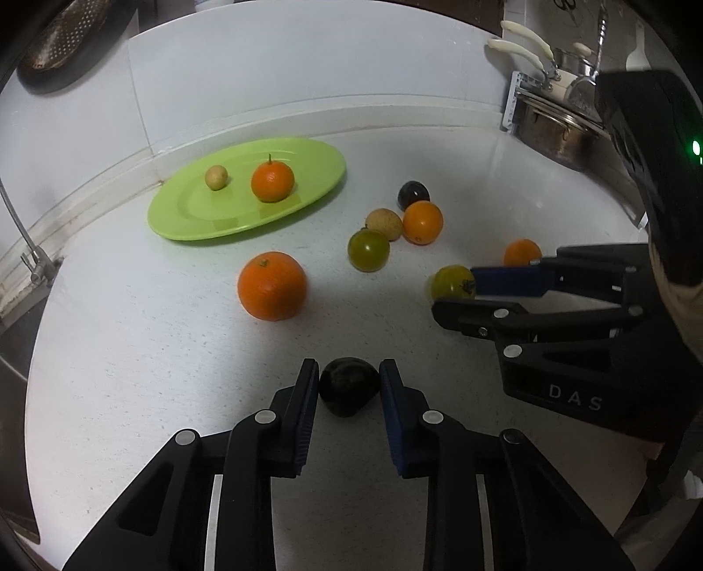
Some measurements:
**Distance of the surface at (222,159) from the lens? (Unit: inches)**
11.5 in

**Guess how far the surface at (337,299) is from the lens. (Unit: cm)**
16.7 cm

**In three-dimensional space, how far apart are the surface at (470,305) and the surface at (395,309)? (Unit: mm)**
52 mm

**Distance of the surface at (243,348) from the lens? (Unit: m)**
0.145 m

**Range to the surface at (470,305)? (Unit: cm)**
11.9 cm

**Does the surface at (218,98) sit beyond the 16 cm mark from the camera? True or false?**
true

